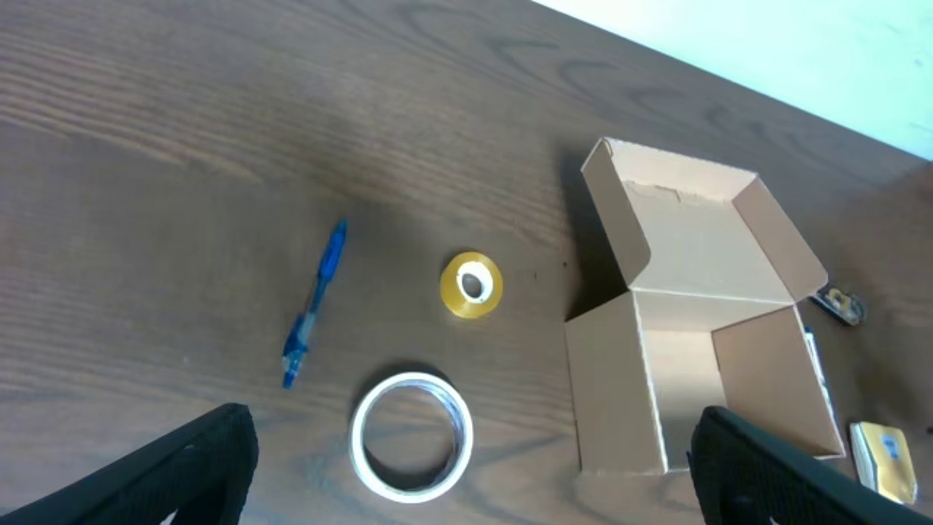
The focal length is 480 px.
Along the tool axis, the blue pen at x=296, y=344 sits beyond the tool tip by 218 millimeters.
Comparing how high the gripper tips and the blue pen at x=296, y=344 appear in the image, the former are lower.
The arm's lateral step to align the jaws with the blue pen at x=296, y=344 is 128 millimeters to the left.
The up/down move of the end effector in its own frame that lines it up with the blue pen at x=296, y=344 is 137 millimeters down.
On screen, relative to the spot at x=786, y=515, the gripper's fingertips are higher.
